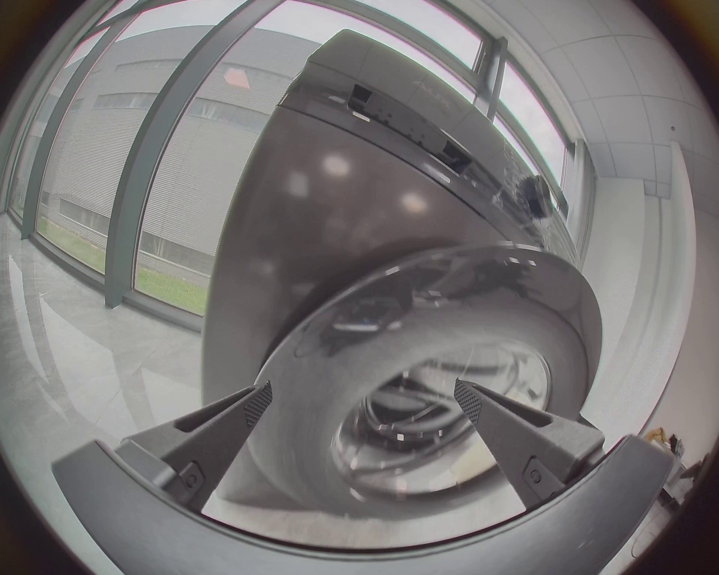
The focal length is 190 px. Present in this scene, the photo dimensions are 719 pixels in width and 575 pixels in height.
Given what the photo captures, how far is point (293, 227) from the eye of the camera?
5.44 inches

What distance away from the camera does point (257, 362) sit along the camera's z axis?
0.161 meters

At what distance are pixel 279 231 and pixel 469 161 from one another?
180 mm

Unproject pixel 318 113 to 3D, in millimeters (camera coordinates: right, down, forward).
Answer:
(-30, -131, 115)

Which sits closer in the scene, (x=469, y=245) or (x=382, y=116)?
(x=382, y=116)

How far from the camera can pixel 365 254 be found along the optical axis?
6.23 inches

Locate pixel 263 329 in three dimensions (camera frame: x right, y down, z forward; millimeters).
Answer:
(-81, 36, 155)

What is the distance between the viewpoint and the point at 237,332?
5.92 inches

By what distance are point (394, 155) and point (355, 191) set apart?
46 millimetres

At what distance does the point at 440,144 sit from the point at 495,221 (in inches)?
3.94

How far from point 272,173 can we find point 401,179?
10.1 cm

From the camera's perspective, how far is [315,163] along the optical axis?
5.00 inches

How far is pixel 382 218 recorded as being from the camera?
152 millimetres

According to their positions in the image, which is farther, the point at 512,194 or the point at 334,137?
the point at 512,194

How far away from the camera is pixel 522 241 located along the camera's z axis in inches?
7.65

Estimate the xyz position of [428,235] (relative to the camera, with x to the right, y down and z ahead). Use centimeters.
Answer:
(6.3, -4.6, 16.6)

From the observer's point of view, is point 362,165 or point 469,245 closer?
point 362,165

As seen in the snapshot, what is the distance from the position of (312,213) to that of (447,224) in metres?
0.121

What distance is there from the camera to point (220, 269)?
133 mm

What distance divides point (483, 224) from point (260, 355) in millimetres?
253

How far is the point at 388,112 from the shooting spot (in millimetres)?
123
